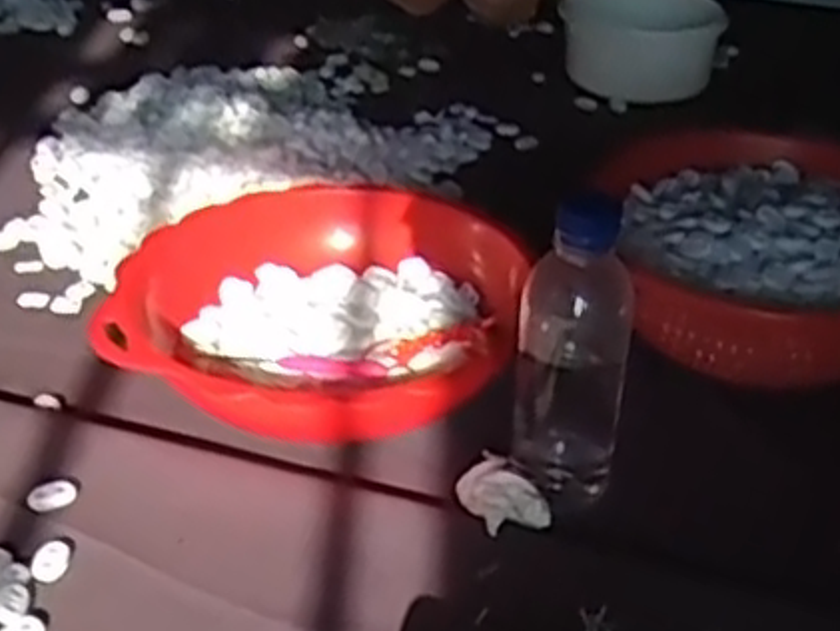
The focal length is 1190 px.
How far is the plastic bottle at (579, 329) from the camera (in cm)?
63.5
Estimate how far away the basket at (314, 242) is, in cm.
71.8
